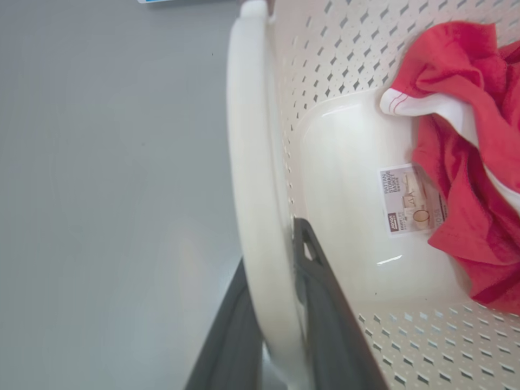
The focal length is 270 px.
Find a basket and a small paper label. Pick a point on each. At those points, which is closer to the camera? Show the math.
Basket: pixel (316, 54), depth ≈ 16.7 cm
Small paper label: pixel (414, 203), depth ≈ 22.0 cm
Depths: 16.7 < 22.0
Closer to the camera: basket
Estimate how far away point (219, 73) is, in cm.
23.6
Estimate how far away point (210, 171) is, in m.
0.230
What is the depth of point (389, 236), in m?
0.219
